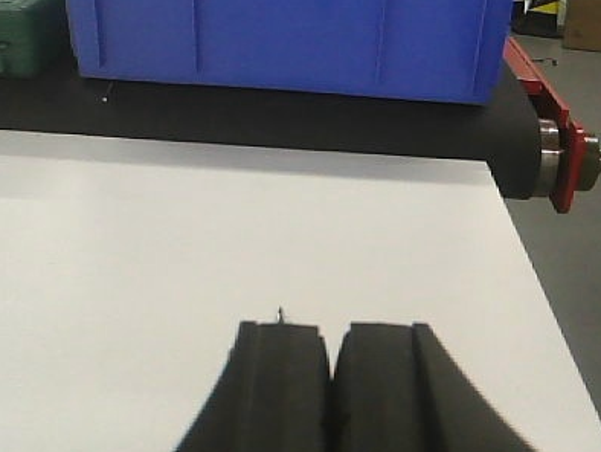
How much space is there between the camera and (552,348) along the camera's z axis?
48.7cm

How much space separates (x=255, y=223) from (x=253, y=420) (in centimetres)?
53.4

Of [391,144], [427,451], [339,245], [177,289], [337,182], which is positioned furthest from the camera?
[391,144]

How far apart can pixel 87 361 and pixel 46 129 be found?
15.11 inches

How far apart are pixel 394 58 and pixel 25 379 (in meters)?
0.48

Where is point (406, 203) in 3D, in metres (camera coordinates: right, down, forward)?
(0.094, -0.020, 0.665)

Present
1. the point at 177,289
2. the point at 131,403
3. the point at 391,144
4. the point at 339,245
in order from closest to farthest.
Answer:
1. the point at 131,403
2. the point at 177,289
3. the point at 339,245
4. the point at 391,144

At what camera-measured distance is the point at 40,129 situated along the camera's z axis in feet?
2.54

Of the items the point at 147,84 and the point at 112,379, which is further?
the point at 147,84

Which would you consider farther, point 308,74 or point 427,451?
point 308,74

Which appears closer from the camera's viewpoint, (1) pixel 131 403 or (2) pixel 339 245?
(1) pixel 131 403

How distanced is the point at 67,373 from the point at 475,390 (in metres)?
0.39

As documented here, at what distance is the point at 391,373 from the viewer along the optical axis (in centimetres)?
10.5

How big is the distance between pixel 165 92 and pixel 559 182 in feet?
1.38

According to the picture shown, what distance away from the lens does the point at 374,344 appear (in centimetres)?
11.2

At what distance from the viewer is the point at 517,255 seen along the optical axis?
0.59m

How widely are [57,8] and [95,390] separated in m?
0.55

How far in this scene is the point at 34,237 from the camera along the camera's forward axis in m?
0.59

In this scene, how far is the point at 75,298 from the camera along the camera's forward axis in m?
0.52

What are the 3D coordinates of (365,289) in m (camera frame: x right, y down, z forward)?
(0.046, 0.045, 0.542)

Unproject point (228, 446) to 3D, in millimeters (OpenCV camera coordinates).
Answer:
(-8, 25, 88)

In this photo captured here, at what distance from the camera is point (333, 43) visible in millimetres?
764

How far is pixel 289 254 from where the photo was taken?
0.58m
